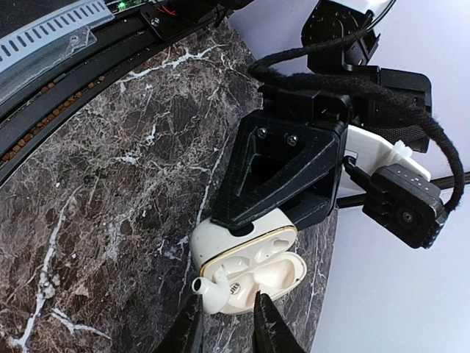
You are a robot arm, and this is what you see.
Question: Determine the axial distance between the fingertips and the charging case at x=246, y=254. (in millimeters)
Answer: 25 mm from the fingertips.

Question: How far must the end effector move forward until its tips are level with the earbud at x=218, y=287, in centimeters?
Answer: Still 1.1 cm.

